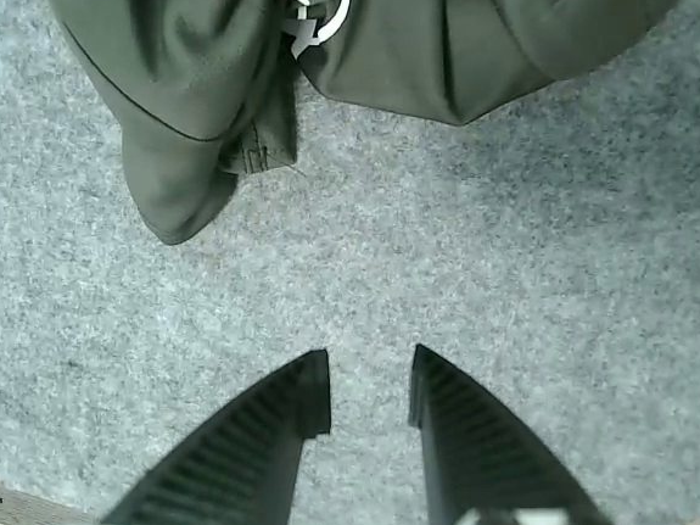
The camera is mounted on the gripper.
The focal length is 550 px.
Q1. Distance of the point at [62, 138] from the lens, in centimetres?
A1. It's about 20.5 centimetres away.

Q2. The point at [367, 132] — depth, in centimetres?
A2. It's roughly 19.7 centimetres from the lens.

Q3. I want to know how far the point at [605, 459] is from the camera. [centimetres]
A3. That's 23.4 centimetres.

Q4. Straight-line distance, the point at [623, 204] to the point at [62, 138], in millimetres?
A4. Just about 204 millimetres.

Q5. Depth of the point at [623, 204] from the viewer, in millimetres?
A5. The camera is 197 millimetres from the point at [623, 204].

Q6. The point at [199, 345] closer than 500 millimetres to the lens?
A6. Yes

